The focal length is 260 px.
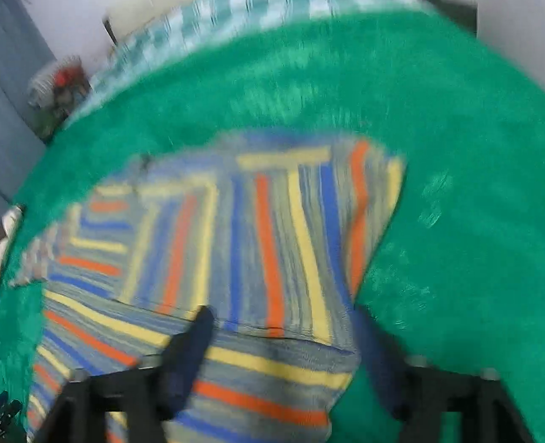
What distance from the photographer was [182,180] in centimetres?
23.9

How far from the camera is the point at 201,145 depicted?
0.940ft

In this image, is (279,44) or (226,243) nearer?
(226,243)

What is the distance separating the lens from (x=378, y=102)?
22.9cm

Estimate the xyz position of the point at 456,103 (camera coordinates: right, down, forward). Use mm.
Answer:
(186, -125, 195)

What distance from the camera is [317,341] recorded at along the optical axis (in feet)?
0.427

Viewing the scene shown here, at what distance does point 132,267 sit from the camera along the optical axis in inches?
7.88

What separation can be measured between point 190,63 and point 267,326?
2.258ft

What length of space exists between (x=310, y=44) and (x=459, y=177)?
37.0cm

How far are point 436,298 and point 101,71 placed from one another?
1.846m

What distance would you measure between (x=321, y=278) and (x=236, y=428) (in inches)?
4.15

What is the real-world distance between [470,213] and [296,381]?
0.507ft

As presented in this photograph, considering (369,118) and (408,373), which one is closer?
(408,373)

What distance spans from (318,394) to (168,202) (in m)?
0.200

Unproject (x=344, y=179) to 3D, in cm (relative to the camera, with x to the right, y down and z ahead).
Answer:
(4.8, -2.9, 16.9)

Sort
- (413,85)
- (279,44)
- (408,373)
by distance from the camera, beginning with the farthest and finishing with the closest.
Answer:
(279,44)
(413,85)
(408,373)

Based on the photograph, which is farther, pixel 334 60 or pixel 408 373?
pixel 334 60

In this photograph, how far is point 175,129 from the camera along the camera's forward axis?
13.34 inches

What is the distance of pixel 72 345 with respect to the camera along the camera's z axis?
0.600ft

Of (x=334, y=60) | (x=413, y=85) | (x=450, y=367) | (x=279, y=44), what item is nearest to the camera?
(x=450, y=367)

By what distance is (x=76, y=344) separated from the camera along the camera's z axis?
182 mm

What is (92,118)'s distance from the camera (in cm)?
71.8

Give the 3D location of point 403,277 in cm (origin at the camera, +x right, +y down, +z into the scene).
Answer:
(7.7, 3.2, 13.6)
